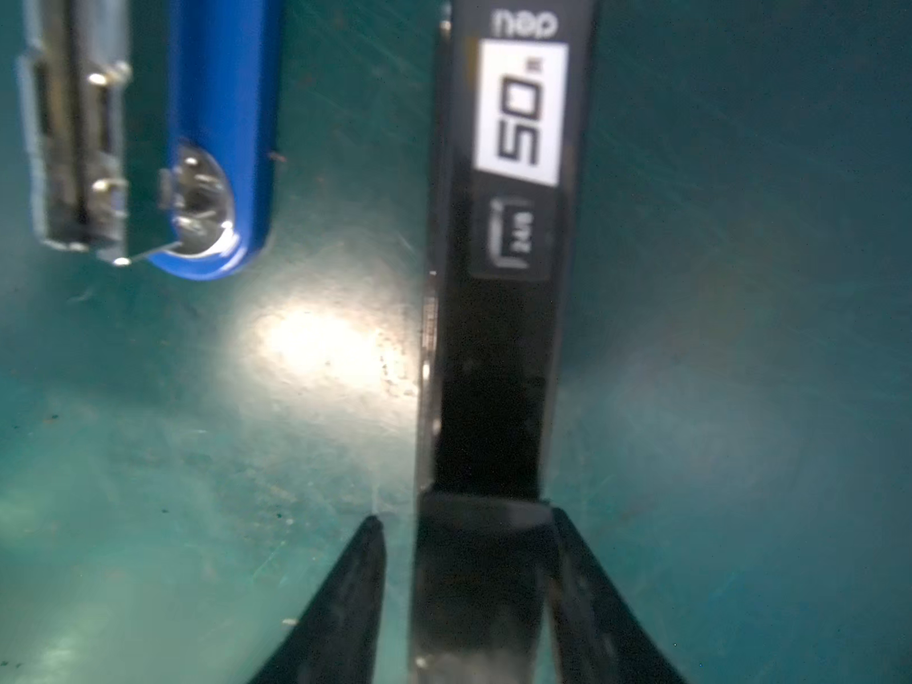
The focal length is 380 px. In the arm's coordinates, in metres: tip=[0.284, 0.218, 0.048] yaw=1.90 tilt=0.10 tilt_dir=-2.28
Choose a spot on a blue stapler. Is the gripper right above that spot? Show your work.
Blue stapler: at (147, 79)
Spot straight below the gripper: (452, 532)
Error right in the picture ≈ -0.057 m
Error up in the picture ≈ 0.092 m
Picture right, in the arm's axes = (cos(yaw), sin(yaw)) = (cos(1.90), sin(1.90)) = (-0.323, 0.946)
Picture up, in the arm's axes = (-sin(yaw), cos(yaw)) = (-0.946, -0.323)
Move = error right × picture right + error up × picture up = -0.057 × (-0.323, 0.946) + 0.092 × (-0.946, -0.323) = (-0.069, -0.084) m
Goal = tip + move = (0.284, 0.218) + (-0.069, -0.084) = (0.215, 0.134) m
Length of the move = √((-0.069)² + (-0.084)²) = 0.109 m
Lined up (within 0.02 m)? 0.109 ≥ 0.02, so no
